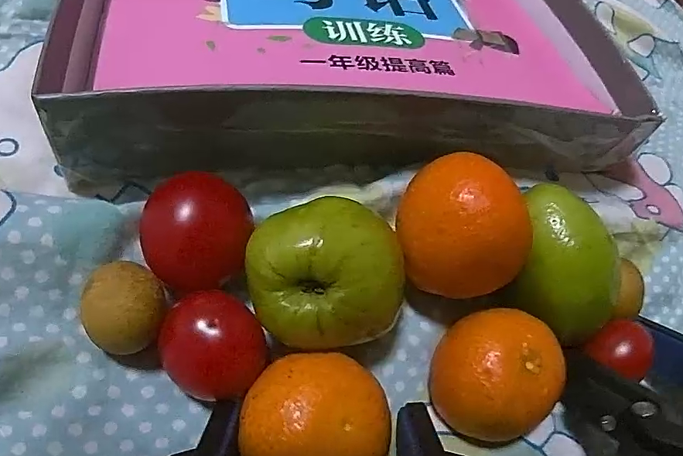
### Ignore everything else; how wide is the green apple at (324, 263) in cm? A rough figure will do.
4cm

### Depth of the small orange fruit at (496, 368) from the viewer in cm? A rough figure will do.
12cm

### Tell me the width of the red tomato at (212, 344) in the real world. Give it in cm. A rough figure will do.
3cm

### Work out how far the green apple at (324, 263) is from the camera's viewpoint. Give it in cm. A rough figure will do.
11cm

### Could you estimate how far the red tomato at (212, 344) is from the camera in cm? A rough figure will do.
11cm

